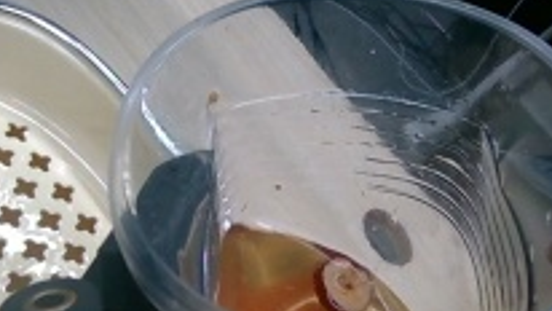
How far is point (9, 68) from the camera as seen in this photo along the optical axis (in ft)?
0.612

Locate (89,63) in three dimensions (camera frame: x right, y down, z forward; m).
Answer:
(-0.059, -0.030, 0.189)

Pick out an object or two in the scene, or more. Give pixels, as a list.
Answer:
- cup [365,237]

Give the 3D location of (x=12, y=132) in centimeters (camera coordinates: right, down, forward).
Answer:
(-8.3, -0.7, 18.8)

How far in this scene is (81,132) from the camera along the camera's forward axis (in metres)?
0.192

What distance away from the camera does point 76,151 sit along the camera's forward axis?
19.2cm

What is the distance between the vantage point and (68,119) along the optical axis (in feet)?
0.630

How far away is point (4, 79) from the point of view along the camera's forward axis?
18.8 cm

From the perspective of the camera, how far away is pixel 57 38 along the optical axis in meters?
0.187

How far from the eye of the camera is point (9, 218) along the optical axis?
171 millimetres

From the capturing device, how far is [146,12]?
1.415ft
